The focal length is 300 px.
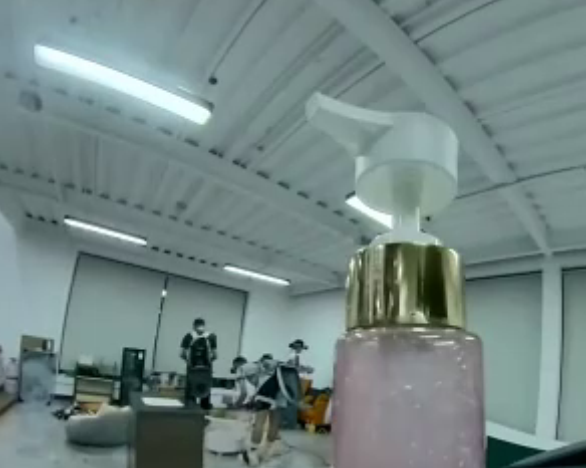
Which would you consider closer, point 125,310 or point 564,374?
point 564,374

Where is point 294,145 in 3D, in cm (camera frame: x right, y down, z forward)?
(-0.8, -74.9, 271.5)

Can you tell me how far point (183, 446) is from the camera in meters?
1.79

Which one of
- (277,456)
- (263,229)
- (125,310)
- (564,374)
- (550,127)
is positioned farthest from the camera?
(125,310)

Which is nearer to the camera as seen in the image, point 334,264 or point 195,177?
point 195,177

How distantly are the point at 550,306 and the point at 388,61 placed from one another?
3.04 meters

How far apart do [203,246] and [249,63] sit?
11.005 ft

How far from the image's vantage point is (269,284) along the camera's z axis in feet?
19.18

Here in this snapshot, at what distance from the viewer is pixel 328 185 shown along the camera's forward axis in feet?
10.32

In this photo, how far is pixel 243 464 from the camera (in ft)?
8.82

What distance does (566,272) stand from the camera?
2545 mm

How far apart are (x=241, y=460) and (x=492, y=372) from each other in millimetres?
3195

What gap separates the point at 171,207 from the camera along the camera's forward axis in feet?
13.91

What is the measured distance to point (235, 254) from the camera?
16.314ft

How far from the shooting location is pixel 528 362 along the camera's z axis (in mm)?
2517

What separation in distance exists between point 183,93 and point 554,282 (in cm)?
386.2

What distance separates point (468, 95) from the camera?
174.2cm

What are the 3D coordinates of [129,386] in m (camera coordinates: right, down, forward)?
(-2.871, 2.286, 4.662)

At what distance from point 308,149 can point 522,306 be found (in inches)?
118.13

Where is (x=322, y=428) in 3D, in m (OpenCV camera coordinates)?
(0.305, 3.114, 4.274)

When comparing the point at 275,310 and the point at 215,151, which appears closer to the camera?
the point at 215,151

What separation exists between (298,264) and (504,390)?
383.2cm

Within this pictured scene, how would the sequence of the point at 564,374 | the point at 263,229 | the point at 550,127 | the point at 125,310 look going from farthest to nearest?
the point at 125,310 > the point at 263,229 > the point at 564,374 > the point at 550,127
